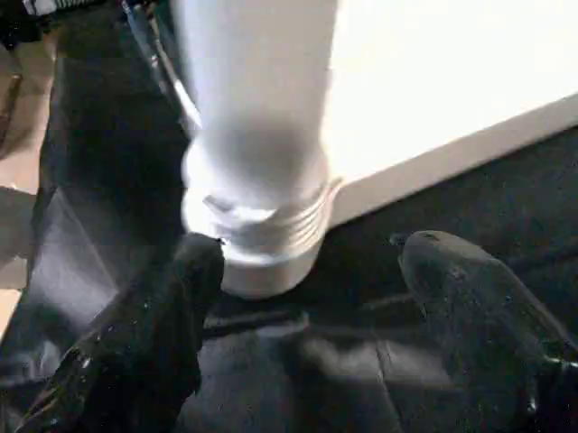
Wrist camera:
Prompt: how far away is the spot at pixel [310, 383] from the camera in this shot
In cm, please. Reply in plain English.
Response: In this image, the depth of the spot at pixel [310, 383] is roughly 15.5 centimetres.

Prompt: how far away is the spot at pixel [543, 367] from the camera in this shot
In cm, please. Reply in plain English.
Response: In this image, the depth of the spot at pixel [543, 367] is roughly 6.0 centimetres.

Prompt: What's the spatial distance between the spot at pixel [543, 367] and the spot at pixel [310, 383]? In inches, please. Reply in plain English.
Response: The distance of the spot at pixel [543, 367] from the spot at pixel [310, 383] is about 4.4 inches.

